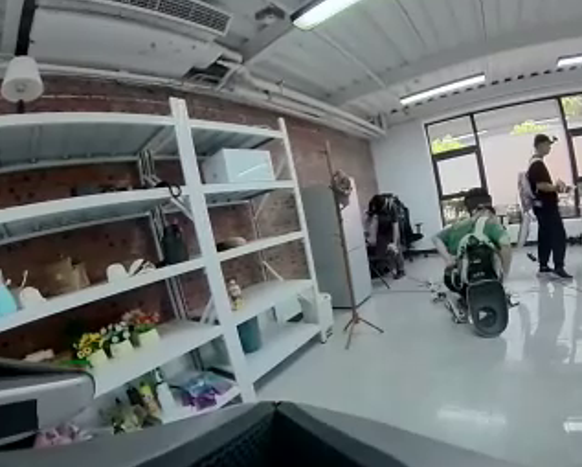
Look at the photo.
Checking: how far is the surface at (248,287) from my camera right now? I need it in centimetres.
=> roughly 248 cm
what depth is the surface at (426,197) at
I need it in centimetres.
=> roughly 519 cm
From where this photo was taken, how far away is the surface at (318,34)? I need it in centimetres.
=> roughly 244 cm
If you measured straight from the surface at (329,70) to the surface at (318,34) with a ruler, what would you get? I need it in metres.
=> roughly 0.93 m
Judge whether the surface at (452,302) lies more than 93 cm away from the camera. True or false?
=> true
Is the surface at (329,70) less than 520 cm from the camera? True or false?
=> true
